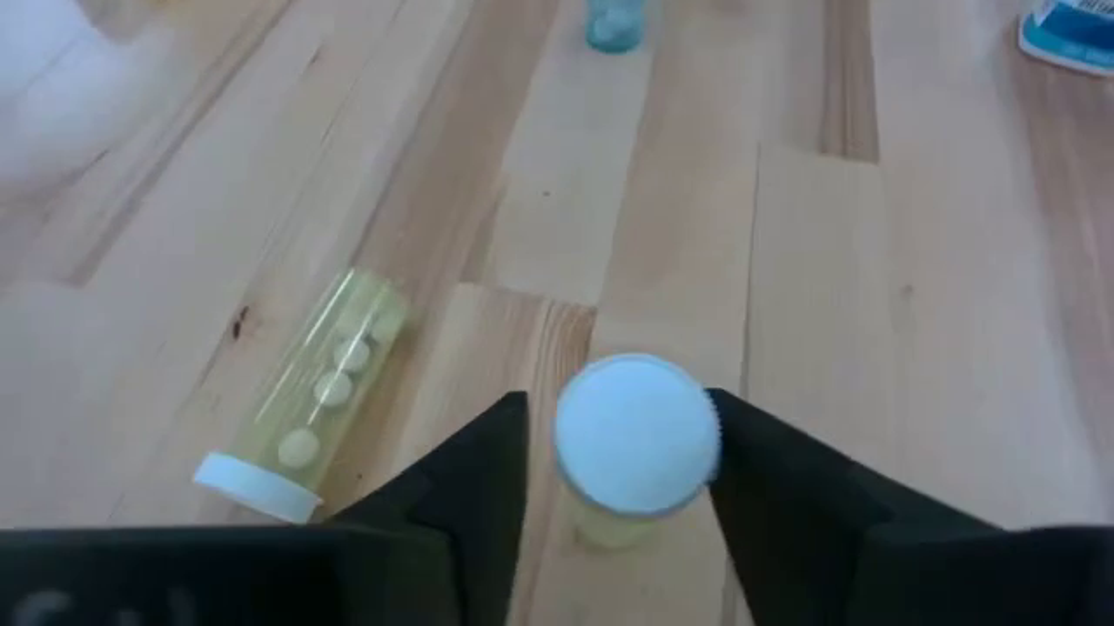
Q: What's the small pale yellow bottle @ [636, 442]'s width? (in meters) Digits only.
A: 0.026
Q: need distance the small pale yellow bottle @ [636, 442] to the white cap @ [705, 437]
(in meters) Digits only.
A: 0.011
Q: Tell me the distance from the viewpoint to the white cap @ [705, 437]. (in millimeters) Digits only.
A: 86
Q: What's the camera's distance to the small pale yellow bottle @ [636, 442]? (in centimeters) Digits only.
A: 8.5
